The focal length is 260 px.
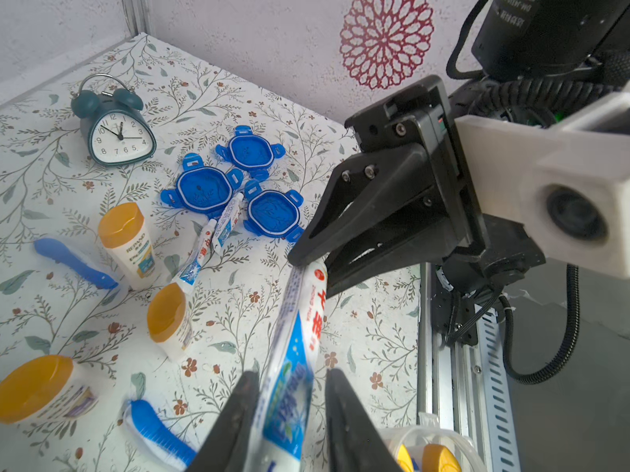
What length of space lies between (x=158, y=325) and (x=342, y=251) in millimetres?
158

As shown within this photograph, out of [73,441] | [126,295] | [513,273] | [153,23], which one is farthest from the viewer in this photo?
[153,23]

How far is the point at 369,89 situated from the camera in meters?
0.581

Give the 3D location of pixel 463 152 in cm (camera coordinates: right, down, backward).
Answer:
(7.0, -3.7, -12.9)

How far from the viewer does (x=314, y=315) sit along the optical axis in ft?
0.344

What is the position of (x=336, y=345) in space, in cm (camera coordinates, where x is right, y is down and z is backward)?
(2.5, 13.2, -34.4)

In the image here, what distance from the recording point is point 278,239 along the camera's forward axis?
401 mm

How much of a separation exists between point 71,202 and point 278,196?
0.283 m

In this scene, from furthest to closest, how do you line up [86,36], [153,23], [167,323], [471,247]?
[153,23] > [86,36] > [167,323] > [471,247]

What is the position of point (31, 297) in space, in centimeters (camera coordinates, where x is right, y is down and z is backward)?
(-31.0, 6.3, -27.0)

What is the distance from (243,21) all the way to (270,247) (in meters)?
0.473

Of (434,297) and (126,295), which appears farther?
(434,297)

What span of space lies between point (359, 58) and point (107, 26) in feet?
1.716

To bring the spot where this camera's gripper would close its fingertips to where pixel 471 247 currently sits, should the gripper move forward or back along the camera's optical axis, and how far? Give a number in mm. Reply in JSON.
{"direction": "forward", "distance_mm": 50}

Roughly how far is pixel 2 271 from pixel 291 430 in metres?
0.400

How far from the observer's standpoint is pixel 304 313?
0.103 metres

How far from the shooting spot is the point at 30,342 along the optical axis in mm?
252

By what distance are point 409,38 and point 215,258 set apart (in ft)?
1.658

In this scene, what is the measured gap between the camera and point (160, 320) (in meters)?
0.199

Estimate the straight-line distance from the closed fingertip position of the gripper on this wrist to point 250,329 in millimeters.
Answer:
246

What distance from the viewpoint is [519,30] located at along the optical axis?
14.7cm

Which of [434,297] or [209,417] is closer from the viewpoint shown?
[209,417]

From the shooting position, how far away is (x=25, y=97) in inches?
15.72

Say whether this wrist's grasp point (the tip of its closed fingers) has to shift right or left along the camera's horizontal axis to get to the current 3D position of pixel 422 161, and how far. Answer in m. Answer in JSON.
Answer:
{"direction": "right", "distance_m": 0.054}

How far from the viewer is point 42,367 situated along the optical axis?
0.162m

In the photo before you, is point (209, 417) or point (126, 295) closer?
point (209, 417)

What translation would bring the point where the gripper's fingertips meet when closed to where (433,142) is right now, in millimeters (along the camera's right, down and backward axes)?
(59, -90, -29)
